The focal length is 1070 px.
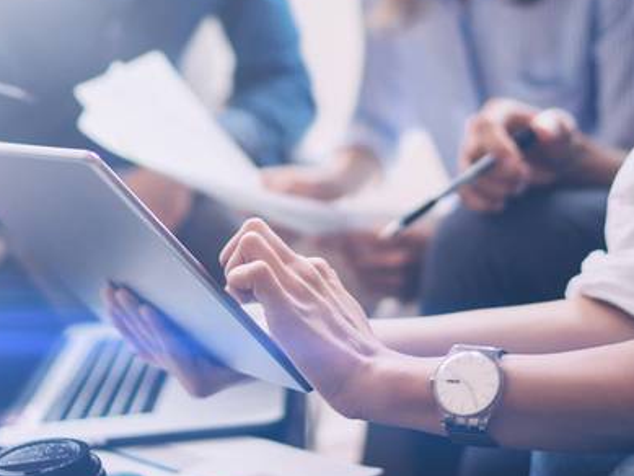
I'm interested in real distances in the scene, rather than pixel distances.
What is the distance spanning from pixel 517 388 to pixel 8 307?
2.53ft

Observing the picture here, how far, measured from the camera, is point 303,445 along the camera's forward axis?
3.11 ft

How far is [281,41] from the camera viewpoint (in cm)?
170

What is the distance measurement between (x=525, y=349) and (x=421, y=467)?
375 mm

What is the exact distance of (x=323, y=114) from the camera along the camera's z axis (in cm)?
198

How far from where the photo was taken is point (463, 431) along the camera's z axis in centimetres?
66

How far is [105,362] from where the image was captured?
105cm

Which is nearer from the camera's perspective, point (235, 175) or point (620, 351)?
point (620, 351)

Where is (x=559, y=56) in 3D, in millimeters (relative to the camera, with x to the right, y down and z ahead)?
(331, -248, 1459)

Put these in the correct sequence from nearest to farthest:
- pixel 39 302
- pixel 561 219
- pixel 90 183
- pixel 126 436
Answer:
pixel 90 183
pixel 126 436
pixel 561 219
pixel 39 302

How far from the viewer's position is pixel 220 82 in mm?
1779

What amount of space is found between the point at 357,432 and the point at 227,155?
2.53 feet

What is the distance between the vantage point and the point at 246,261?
2.21 feet

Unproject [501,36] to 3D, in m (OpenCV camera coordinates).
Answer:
(0.26, -0.28, 1.50)

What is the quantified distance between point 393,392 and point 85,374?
1.45 ft

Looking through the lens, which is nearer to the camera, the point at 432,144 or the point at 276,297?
the point at 276,297

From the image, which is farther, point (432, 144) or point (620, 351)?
point (432, 144)

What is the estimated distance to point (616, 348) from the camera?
2.16 ft

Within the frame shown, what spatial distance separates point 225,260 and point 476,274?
425 millimetres

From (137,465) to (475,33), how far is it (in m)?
0.93

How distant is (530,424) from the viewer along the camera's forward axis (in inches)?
25.9

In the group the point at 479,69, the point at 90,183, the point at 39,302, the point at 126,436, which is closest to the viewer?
the point at 90,183

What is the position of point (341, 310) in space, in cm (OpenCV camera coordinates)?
(2, 5, 71)
